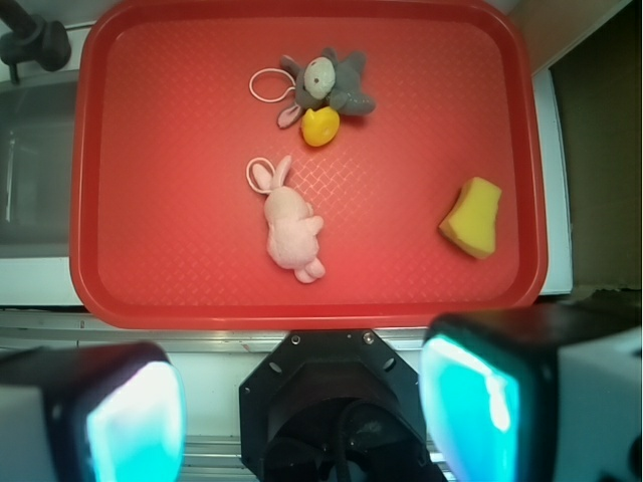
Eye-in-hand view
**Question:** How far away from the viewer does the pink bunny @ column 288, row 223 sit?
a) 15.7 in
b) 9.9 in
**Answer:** b) 9.9 in

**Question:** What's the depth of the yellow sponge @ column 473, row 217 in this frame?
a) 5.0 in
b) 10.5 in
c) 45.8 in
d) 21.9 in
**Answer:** b) 10.5 in

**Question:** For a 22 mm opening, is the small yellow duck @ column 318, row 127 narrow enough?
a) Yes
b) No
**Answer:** b) No

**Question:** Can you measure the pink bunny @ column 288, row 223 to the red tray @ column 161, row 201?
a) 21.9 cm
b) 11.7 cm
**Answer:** b) 11.7 cm

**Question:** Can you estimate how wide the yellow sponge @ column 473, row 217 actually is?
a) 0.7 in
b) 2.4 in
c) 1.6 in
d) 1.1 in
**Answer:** c) 1.6 in

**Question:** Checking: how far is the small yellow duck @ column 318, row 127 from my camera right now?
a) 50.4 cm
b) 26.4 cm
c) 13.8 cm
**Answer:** b) 26.4 cm

